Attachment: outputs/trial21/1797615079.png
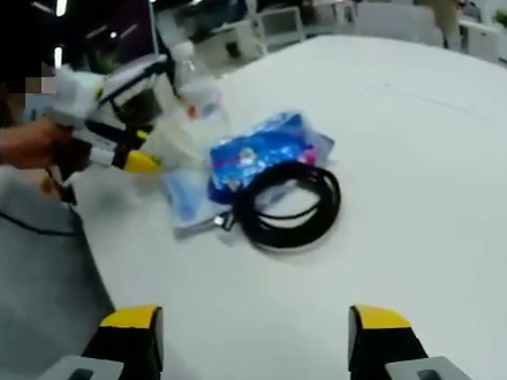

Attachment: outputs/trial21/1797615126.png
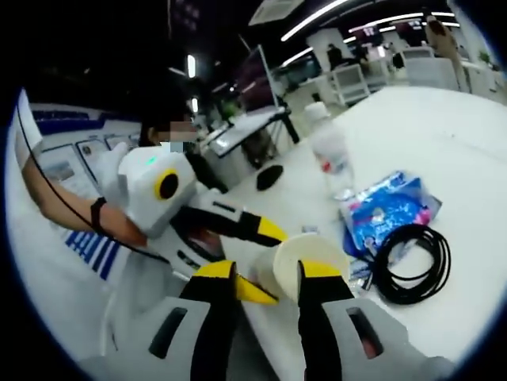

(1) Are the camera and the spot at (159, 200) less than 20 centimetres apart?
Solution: Yes.
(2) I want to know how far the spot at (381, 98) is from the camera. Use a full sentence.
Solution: Relative to the camera, the spot at (381, 98) sits at a depth of 57.4 centimetres.
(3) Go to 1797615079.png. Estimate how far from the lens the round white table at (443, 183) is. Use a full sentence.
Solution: From where the picture was taken, the round white table at (443, 183) is about 21.5 centimetres away.
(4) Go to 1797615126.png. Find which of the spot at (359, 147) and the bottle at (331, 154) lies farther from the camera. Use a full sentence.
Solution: Given the spot at (359, 147) and the bottle at (331, 154), the farther one from the lens is the spot at (359, 147).
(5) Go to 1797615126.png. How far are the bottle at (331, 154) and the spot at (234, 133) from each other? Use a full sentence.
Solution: The distance from the bottle at (331, 154) to the spot at (234, 133) is 43.7 centimetres.
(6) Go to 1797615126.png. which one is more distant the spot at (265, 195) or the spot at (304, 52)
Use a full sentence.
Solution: Between the spot at (265, 195) and the spot at (304, 52), the more distant from the lens is the spot at (304, 52).
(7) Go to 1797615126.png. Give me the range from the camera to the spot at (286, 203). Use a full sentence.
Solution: The camera's distance to the spot at (286, 203) comes out to 36.5 centimetres.
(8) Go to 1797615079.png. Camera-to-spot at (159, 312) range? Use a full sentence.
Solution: In camera coordinates, the spot at (159, 312) has a depth of 9.2 centimetres.
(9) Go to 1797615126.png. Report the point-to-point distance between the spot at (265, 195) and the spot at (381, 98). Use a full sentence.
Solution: The spot at (381, 98) lies at a distance from the spot at (265, 195) of about 74.6 centimetres.
